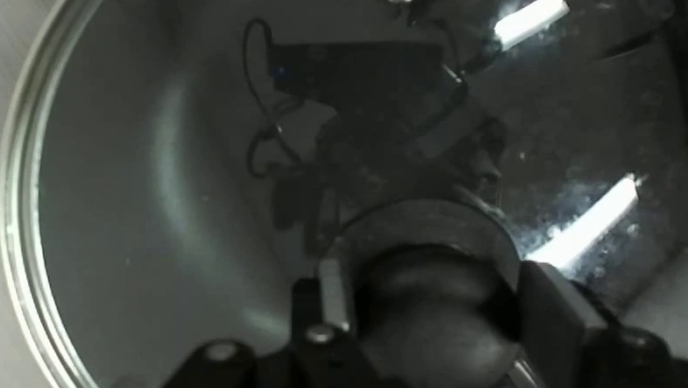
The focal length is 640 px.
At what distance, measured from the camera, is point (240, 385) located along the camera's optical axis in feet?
0.350

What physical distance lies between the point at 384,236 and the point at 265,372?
0.070 metres

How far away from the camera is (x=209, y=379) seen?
10.7 centimetres

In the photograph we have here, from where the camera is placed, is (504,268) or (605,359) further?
(504,268)

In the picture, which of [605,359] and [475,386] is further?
[475,386]

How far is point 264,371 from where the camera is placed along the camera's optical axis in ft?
0.388

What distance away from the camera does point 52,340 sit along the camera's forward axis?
0.204 metres

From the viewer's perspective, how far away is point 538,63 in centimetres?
21.6

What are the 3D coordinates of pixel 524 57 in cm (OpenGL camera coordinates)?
(5.9, 4.4, -21.6)

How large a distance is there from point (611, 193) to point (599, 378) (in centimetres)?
11.0

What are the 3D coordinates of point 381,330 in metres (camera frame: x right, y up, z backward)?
(0.010, -0.035, -0.164)

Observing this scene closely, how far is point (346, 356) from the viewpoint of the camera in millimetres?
117

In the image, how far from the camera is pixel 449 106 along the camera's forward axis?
0.713 feet

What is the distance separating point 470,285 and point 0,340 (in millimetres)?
294

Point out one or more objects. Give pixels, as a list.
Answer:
- glass lid [173,218]

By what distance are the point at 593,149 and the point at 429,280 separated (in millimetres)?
86

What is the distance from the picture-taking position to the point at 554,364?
0.146 metres

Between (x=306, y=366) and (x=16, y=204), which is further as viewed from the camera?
(x=16, y=204)
